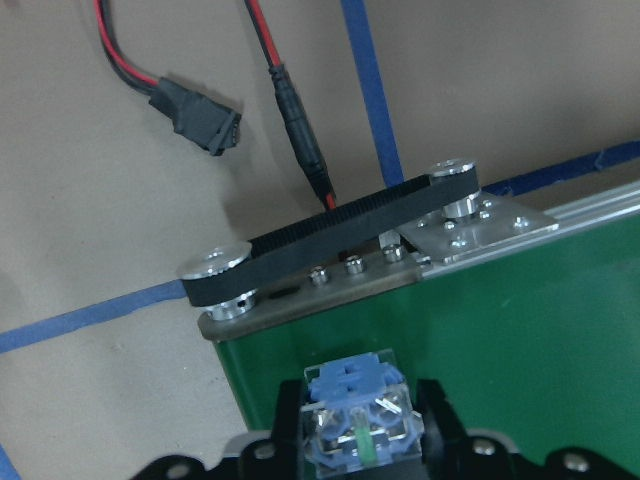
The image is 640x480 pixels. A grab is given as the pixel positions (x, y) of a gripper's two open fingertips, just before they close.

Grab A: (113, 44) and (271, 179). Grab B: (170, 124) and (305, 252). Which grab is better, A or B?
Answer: A

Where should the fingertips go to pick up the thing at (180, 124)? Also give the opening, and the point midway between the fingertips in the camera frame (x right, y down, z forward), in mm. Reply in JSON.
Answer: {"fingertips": [[172, 156], [223, 72]], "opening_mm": 43, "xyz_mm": [-55, -56, 205]}

